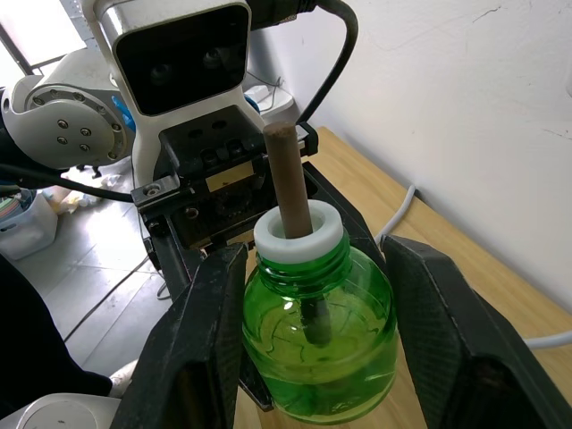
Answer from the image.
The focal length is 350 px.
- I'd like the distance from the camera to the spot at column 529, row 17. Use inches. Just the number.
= 8.2
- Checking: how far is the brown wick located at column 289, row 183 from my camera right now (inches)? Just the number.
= 2.9
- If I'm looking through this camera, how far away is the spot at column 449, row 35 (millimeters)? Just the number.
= 274
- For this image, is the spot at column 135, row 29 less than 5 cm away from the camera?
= Nope.
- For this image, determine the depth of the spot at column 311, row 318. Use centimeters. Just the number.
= 8.5
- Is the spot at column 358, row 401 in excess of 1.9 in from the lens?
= Yep.
